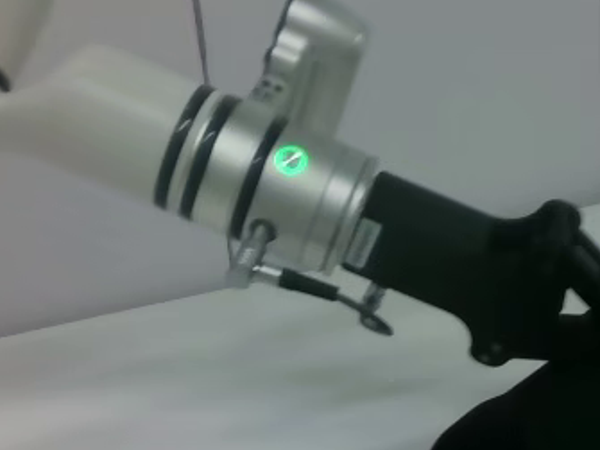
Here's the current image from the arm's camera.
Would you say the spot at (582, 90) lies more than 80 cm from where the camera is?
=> Yes.
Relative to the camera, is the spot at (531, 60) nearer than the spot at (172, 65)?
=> No.
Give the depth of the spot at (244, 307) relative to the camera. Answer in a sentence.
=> Along the camera's viewing axis, the spot at (244, 307) is 82.2 cm out.
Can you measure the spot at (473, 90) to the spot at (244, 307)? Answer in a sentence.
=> As the crow flies, the spot at (473, 90) to the spot at (244, 307) is 30.7 cm.
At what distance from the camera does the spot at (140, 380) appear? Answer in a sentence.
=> The z-distance from the camera to the spot at (140, 380) is 68.2 cm.
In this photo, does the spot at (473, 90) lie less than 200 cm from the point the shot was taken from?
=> Yes.
